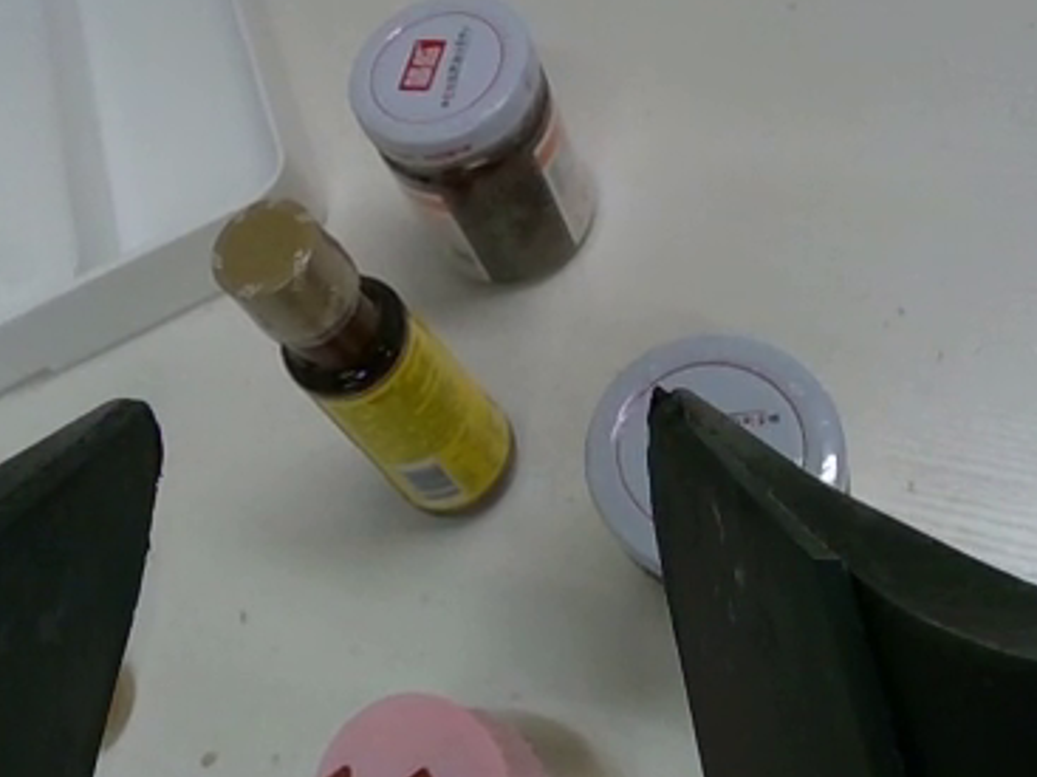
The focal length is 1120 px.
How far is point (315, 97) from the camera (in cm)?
49.6
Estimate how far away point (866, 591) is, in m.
0.08
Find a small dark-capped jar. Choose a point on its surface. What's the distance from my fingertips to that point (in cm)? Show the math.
Where the fingertips would meet: pixel (401, 419), depth ≈ 14.9 cm
Small dark-capped jar: pixel (450, 94), depth ≈ 34.4 cm
Ahead = object depth − fingertip depth = 34.4 − 14.9 = 19.5 cm
Right of the fingertips ≈ 0.8 cm
Down from the fingertips ≈ -7.4 cm
Distance = √(ahead² + right² + down²) = √(19.5² + 0.8² + (-7.4)²) = 20.9 cm
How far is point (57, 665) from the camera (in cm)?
10.9
